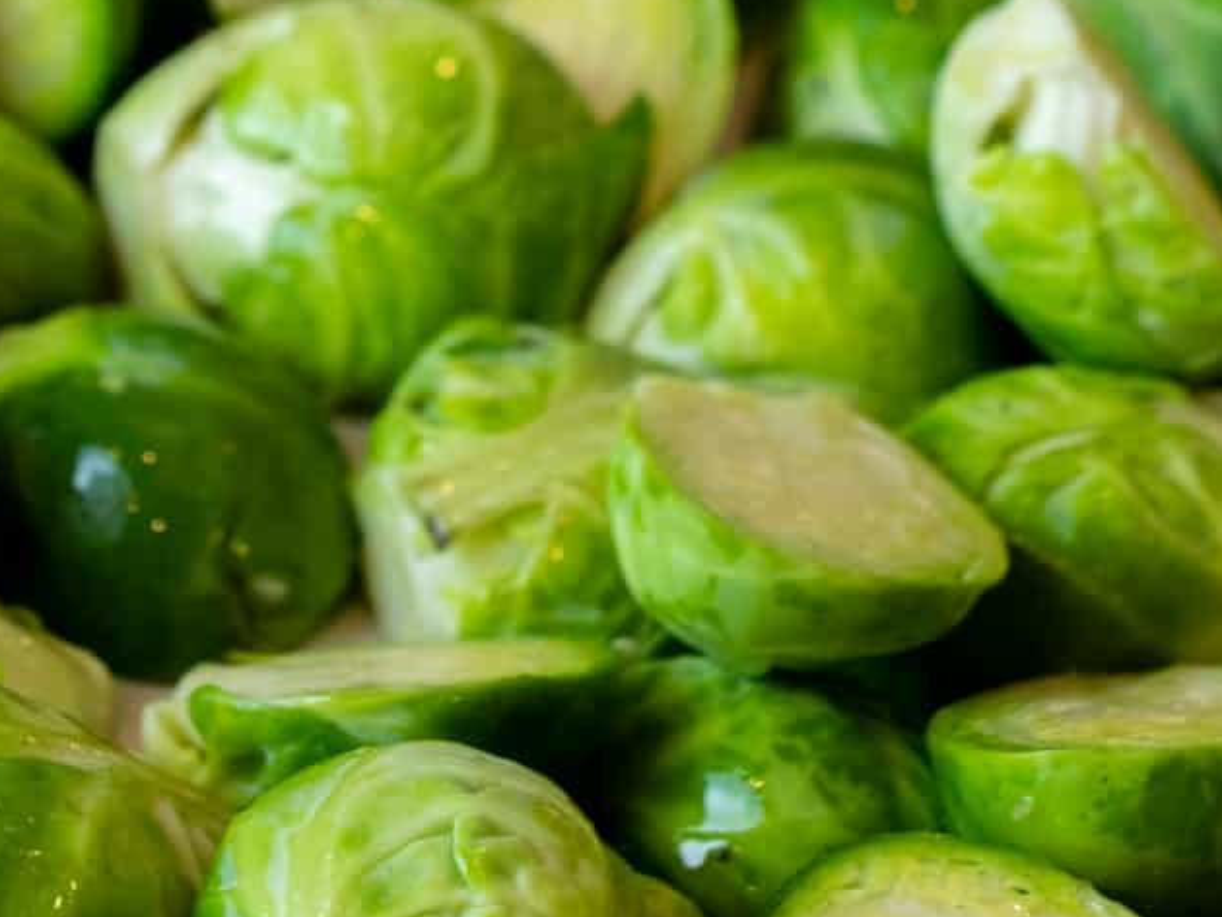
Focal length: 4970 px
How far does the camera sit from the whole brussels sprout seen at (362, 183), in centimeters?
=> 40.1
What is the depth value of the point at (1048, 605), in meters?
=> 0.376
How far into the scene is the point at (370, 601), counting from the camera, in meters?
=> 0.399
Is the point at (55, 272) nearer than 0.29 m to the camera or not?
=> no
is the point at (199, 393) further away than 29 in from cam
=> no
